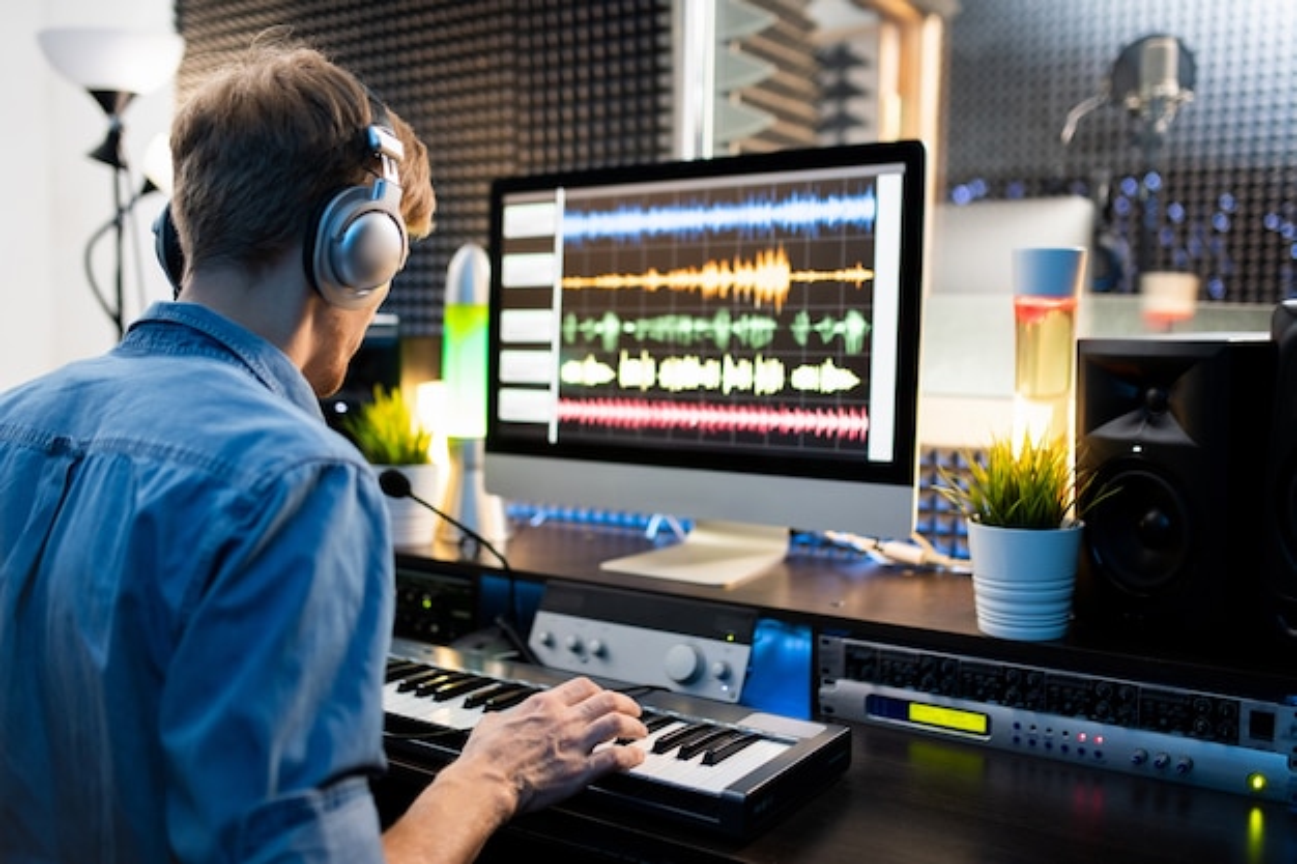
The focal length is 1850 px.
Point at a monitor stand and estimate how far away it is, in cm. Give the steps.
Pixel: (709, 554)
Endpoints: (601, 568), (786, 543)
Span in pixels = sqrt((786 - 601)**2 + (568 - 543)**2) = 187 px
True span ~ 25.9 cm
Depth = focal length * true span / span in pixels = 1850 * 25.9 / 187 = 256.2 cm
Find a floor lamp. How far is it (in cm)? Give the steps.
Pixel: (112, 94)
Endpoints: (108, 27), (121, 334)
Span in pixels = sqrt((121 - 108)**2 + (334 - 27)**2) = 307 px
True span ~ 56.0 cm
Depth = focal length * true span / span in pixels = 1850 * 56.0 / 307 = 337.5 cm
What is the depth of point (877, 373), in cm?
236.9
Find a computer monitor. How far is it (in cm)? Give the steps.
Pixel: (713, 349)
Endpoints: (490, 373), (916, 324)
Span in pixels = sqrt((916 - 490)**2 + (373 - 324)**2) = 429 px
True span ~ 58.1 cm
Depth = focal length * true span / span in pixels = 1850 * 58.1 / 429 = 250.5 cm
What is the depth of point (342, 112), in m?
1.874
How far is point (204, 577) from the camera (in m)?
1.669
